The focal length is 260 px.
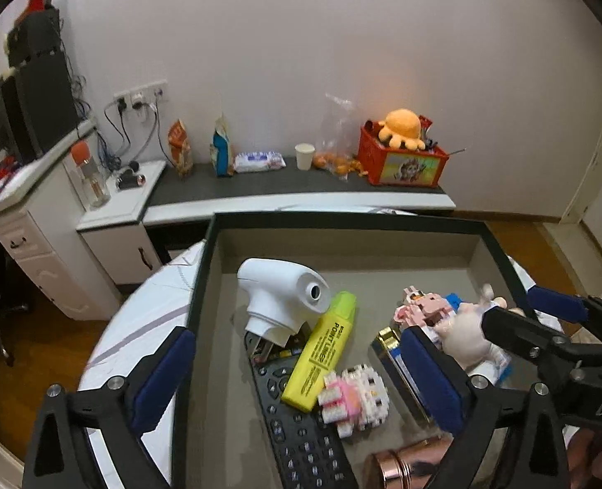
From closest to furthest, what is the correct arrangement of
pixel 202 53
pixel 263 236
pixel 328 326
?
pixel 328 326 < pixel 263 236 < pixel 202 53

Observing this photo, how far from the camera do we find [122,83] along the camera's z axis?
26.33 inches

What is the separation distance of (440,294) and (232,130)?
96.1 cm

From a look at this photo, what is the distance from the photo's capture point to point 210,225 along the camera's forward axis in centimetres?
19.6

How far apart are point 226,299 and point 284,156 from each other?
93.6 centimetres

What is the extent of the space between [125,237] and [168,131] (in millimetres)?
419

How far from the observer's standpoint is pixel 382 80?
83.9 centimetres

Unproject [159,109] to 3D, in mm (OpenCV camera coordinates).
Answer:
(-553, -544, 795)

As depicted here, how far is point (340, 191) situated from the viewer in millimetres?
894

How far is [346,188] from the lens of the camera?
2.981ft

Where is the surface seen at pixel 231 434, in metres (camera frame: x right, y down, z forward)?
(-0.048, 0.132, 0.137)

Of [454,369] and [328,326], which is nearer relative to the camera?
[454,369]

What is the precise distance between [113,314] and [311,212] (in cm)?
112.0

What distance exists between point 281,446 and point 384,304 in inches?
5.86

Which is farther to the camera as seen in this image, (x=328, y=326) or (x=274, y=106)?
(x=274, y=106)

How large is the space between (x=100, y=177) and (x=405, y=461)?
1079mm

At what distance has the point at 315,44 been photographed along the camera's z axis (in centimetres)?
72.4

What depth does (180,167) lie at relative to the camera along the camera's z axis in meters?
0.892

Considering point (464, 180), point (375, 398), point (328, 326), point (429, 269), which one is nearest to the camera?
point (375, 398)

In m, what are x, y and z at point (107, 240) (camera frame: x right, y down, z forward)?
(-0.705, -0.024, 0.735)

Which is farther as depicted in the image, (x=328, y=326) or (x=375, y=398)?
(x=328, y=326)

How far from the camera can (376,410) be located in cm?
12.8

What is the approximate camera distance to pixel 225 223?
0.214 m
